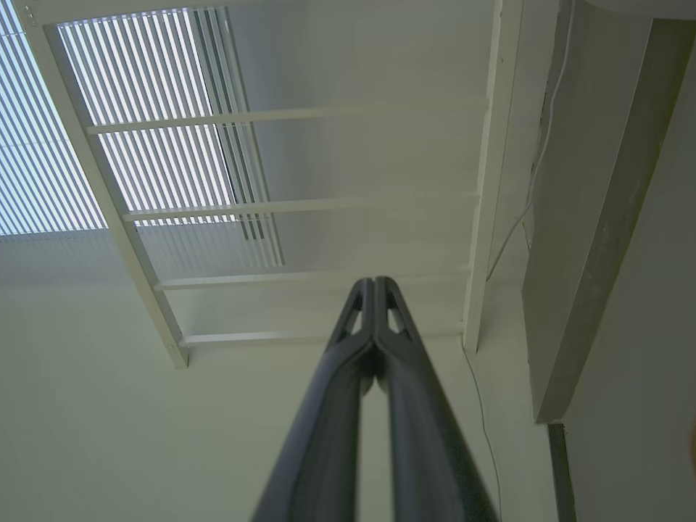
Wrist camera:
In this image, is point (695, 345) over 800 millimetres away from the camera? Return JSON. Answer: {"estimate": false}
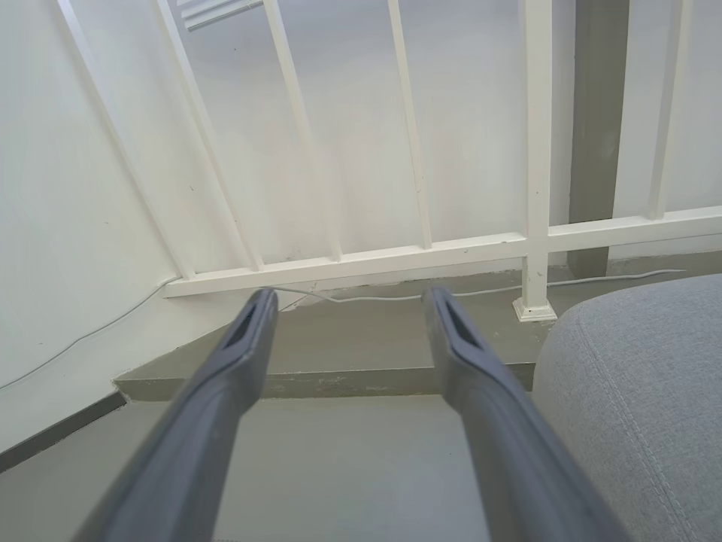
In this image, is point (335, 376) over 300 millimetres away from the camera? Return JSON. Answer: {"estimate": true}
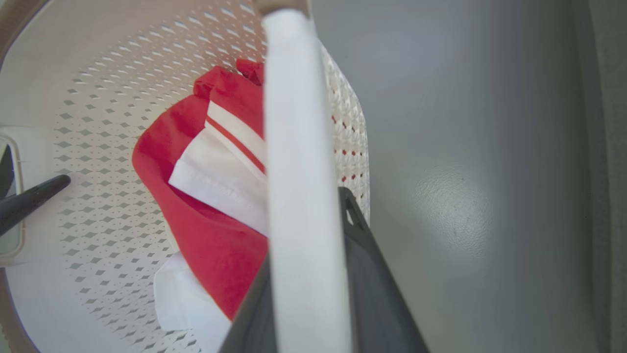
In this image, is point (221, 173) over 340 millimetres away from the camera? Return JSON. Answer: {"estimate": false}
